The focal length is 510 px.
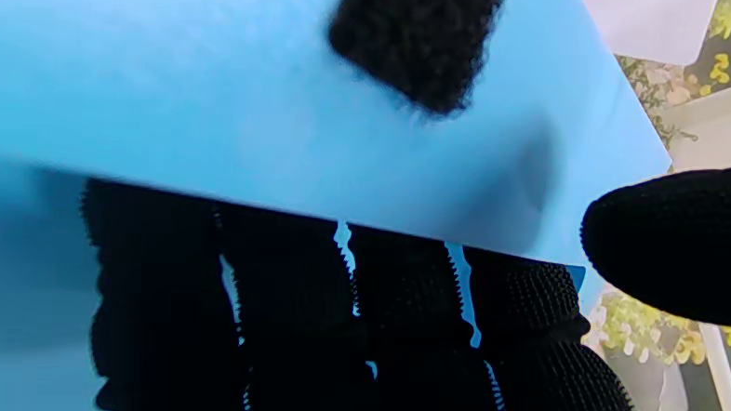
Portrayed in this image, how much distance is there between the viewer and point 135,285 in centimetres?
8.2

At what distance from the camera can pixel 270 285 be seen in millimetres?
86

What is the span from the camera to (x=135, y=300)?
3.21 inches

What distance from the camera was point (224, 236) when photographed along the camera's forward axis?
0.299 feet

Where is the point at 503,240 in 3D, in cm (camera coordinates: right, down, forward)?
(2.8, 0.7, 10.1)

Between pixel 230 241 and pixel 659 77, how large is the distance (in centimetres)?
41.3

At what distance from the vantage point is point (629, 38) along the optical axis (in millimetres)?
124

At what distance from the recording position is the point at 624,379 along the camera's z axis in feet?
1.236

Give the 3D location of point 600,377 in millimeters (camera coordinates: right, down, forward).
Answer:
(43, 31, 90)

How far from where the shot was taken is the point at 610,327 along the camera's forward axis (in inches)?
15.33

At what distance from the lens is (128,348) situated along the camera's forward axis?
80 millimetres

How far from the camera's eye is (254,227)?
9.0 cm

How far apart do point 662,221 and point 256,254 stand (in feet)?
0.206

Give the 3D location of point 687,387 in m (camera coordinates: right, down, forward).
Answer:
(0.233, 0.132, 0.351)

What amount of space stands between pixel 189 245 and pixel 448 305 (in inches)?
1.85

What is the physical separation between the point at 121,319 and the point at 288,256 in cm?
2.6
